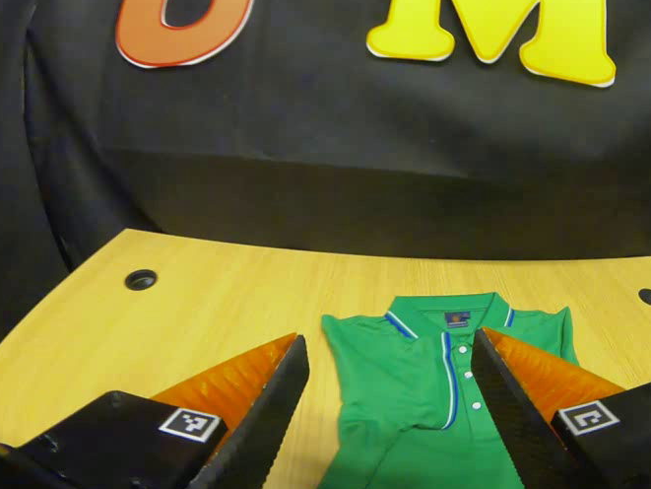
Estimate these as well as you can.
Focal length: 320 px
- Give the 3D distance separating the green polo shirt at x=428, y=436 and the spot at pixel x=225, y=377.
- 23.3cm
- Of the green polo shirt at x=428, y=436 and the spot at pixel x=225, y=377, which sits deeper in the scene?
- The green polo shirt at x=428, y=436
- What distance is the spot at pixel x=570, y=308 from the camera at?
- 35.3cm
